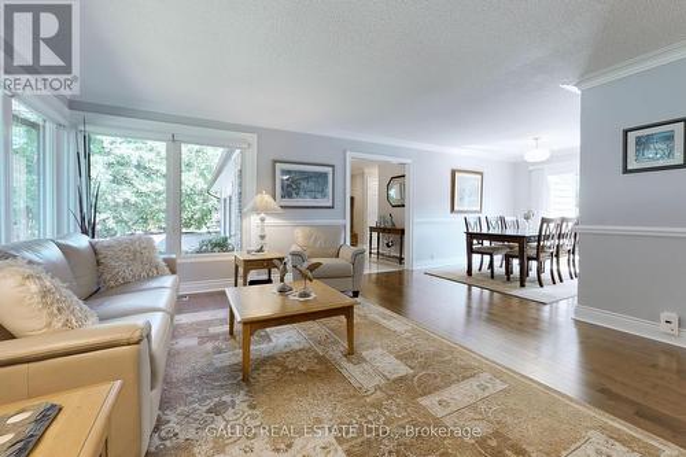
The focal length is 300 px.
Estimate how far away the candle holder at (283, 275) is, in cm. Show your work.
Opposite edges: (280, 260), (284, 293)
Physical size: about 26.4 cm
Size in pixels = sqrt((284 - 280)^2 + (293 - 260)^2) = 33 px
Depth = focal length * physical size / size in pixels = 300 * 26.4 / 33 = 240.0 cm
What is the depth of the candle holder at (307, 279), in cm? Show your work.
Opposite edges: (308, 264), (308, 299)
Physical size: about 26.0 cm
Size in pixels = 299 - 264 = 35 px
Depth = focal length * physical size / size in pixels = 300 * 26.0 / 35 = 222.9 cm
